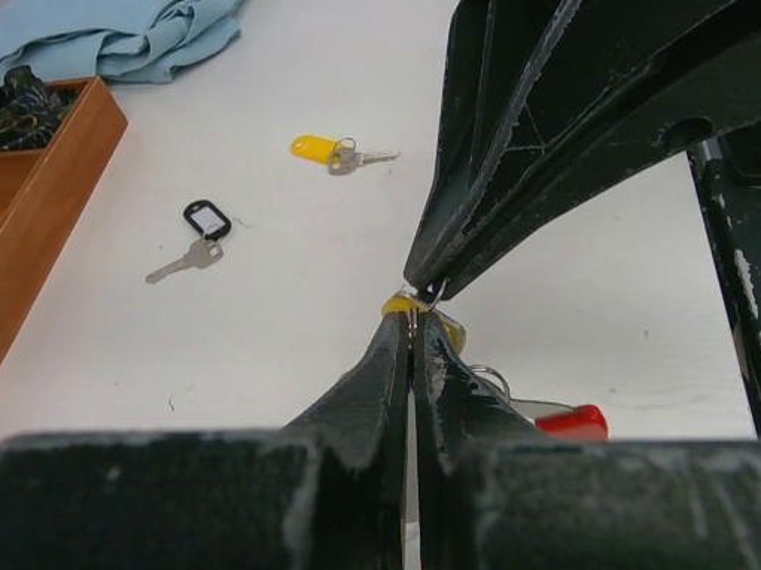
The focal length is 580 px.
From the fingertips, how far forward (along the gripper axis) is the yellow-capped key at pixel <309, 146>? Approx. 26.7 cm.
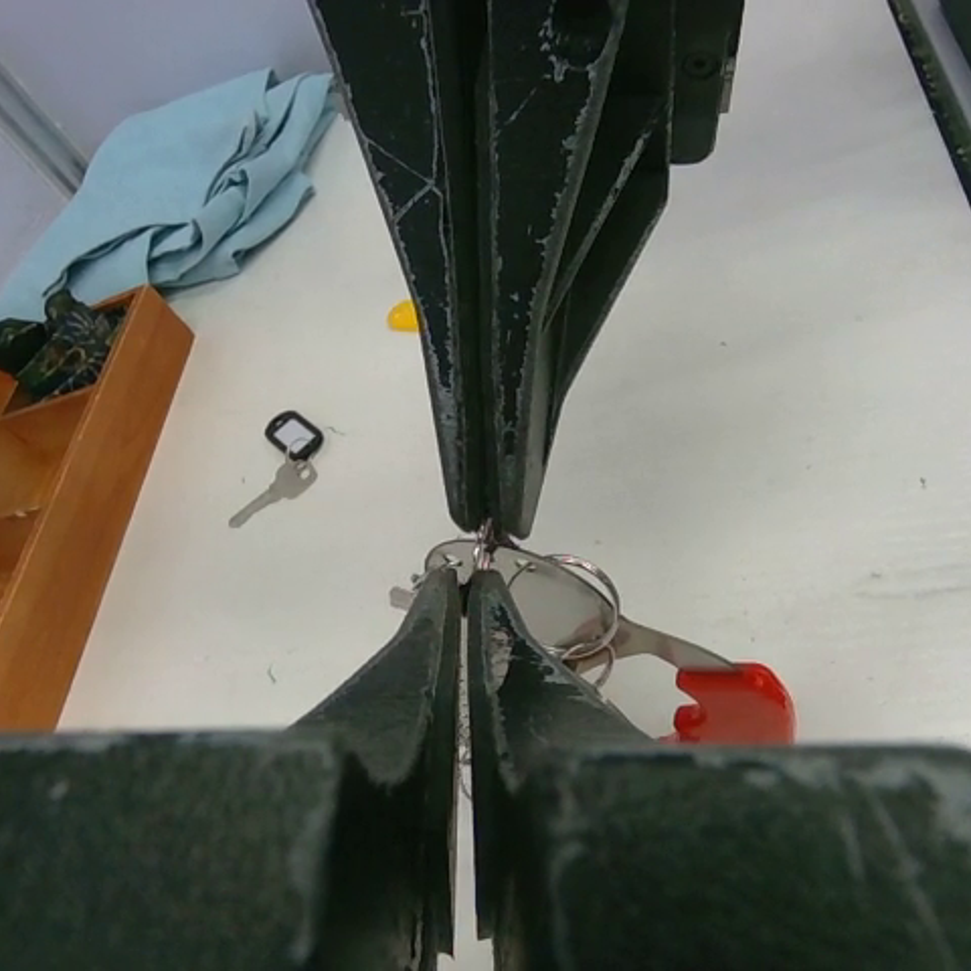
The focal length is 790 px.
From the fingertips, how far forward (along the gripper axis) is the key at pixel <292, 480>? Approx. 18.2 cm.
